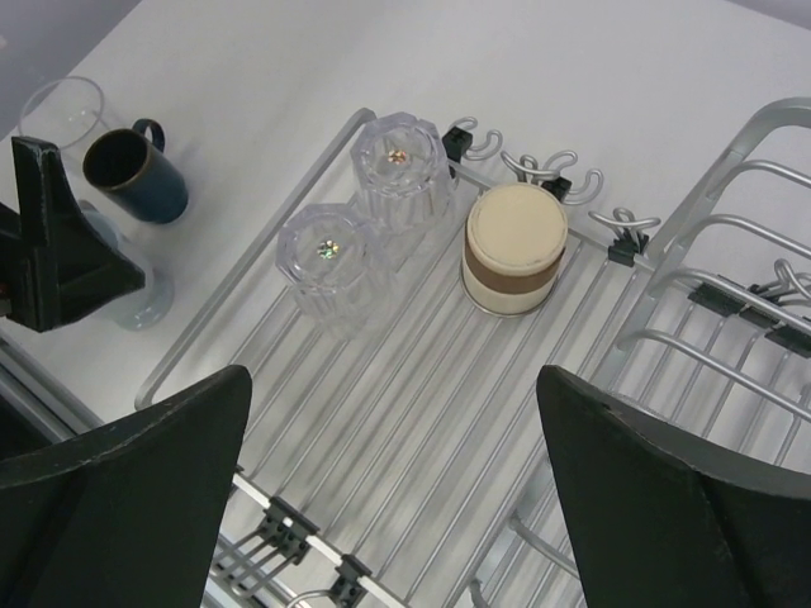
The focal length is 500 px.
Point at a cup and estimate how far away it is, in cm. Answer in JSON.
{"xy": [331, 256], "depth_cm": 32.7}
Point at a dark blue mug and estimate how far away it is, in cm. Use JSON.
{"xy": [124, 165], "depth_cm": 46.6}
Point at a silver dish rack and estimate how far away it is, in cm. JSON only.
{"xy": [395, 481], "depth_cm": 40.1}
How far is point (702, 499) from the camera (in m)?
0.067
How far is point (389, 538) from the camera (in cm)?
38.7
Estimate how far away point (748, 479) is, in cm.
6.8
